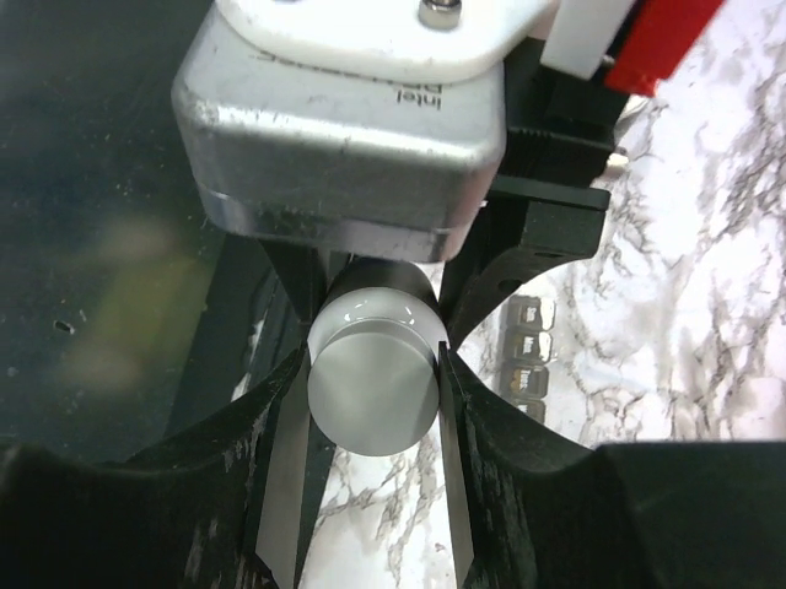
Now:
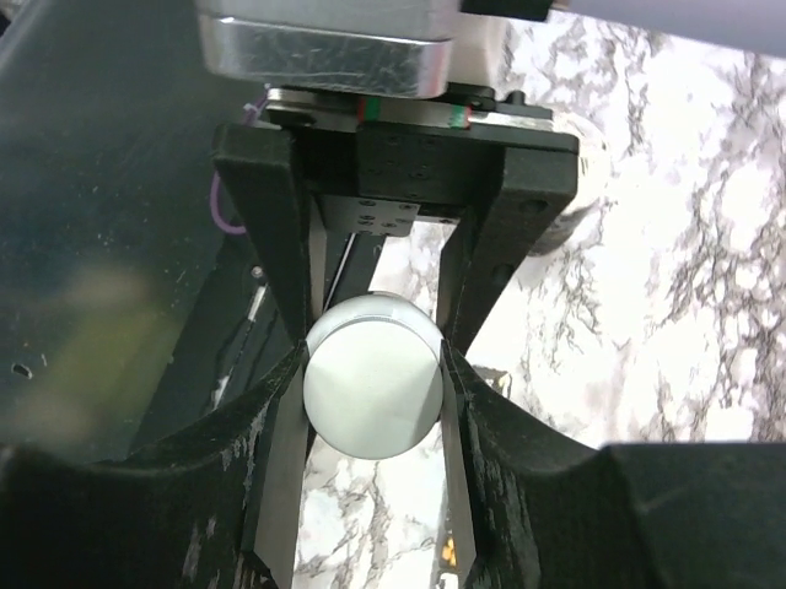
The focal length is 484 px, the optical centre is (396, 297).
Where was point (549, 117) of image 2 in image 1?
moved
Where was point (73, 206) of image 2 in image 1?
[88, 157]
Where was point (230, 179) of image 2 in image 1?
moved
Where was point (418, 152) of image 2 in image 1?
moved
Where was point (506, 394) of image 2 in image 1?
[550, 322]
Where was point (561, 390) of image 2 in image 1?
[608, 315]
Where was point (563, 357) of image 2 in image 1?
[609, 280]
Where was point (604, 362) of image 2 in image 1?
[654, 283]
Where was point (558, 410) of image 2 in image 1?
[605, 335]
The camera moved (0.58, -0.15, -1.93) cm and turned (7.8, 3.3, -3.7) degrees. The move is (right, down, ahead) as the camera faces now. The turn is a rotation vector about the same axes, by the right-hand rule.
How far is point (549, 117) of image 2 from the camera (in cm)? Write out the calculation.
Match in image 1: it moved, so can't triangulate
Estimated depth ≈ 13.6 cm
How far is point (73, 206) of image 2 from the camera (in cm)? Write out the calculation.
Match in image 1: (88, 157)
Lens distortion: small
With the camera's turn undone = (88, 157) rotated by (-7.8, -3.3, 3.7) degrees = (66, 202)
Parallax in x = 66 - 73 = -7 px, too small to triangulate
Estimated depth ≈ 51.8 cm
